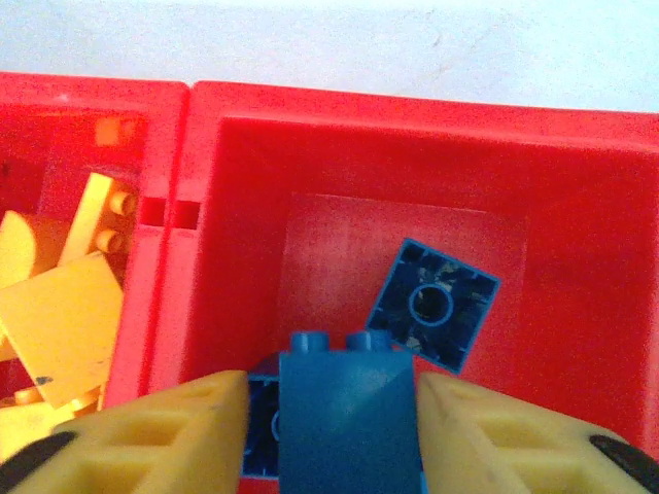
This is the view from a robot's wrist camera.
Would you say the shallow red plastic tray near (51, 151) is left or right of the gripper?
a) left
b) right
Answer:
a)
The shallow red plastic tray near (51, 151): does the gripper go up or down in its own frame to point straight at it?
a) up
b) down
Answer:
a)
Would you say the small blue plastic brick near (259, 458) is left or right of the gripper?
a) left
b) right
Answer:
a)
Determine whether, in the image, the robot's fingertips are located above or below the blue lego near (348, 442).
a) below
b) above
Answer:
b)
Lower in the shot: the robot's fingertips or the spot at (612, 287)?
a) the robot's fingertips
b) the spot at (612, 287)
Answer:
a)
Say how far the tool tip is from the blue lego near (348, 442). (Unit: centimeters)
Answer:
1.1 cm
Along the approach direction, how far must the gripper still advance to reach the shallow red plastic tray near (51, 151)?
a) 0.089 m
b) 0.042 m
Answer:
a)
